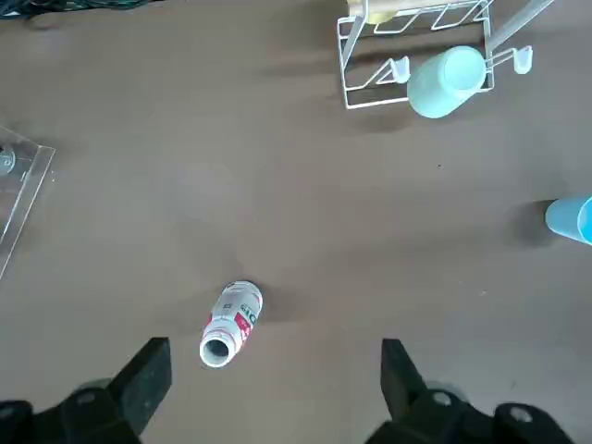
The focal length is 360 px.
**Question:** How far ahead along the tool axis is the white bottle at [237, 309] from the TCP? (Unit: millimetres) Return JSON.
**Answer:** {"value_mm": 300}

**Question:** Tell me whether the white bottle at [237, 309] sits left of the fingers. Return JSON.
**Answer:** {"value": true}

